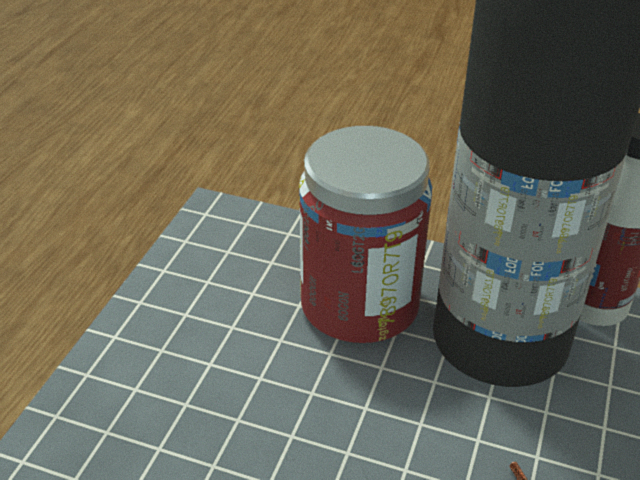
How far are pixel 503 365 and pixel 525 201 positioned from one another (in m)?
0.122

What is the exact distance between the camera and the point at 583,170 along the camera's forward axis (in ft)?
1.383

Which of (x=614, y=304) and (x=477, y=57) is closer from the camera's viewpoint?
(x=477, y=57)

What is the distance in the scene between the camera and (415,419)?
50.5 centimetres

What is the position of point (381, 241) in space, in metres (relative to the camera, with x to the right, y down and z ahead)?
(0.035, 0.001, 0.490)

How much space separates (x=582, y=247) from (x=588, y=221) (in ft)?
0.060

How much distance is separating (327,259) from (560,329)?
141mm

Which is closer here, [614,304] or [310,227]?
[310,227]

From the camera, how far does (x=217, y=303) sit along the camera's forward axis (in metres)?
0.578

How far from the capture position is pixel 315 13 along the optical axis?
240.1cm

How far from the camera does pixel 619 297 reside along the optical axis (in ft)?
1.799

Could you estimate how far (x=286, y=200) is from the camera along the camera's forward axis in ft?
5.738

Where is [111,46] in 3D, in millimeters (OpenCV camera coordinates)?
(-544, -505, 2246)

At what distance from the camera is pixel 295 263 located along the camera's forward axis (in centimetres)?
60.9

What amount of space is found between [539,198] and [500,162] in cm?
2.7

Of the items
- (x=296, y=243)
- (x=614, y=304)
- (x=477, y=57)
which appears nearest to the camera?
(x=477, y=57)

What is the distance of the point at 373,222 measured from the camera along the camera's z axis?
1.585ft

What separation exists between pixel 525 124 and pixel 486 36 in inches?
1.78

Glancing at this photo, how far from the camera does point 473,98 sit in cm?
43.0

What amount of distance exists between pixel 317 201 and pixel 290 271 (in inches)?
4.68

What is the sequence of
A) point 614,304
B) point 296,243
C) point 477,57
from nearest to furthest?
1. point 477,57
2. point 614,304
3. point 296,243

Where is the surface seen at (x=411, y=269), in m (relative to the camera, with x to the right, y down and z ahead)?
(0.055, 0.018, 0.519)
